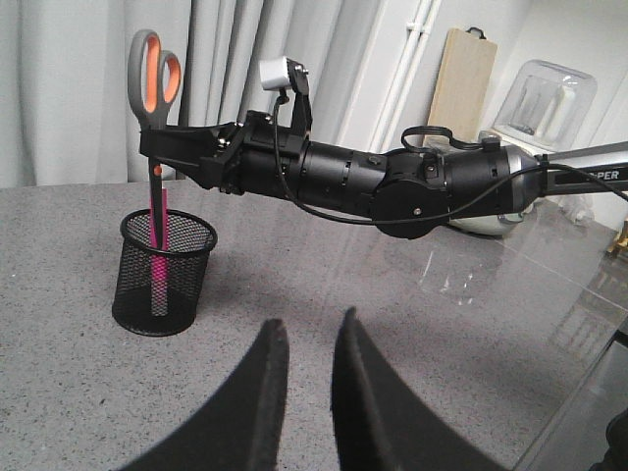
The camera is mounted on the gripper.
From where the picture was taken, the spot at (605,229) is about 131 centimeters away.
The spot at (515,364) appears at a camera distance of 60 centimeters.
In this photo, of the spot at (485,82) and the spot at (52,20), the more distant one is the spot at (485,82).
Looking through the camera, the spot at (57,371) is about 39 centimeters away.
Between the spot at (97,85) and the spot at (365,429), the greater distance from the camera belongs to the spot at (97,85).
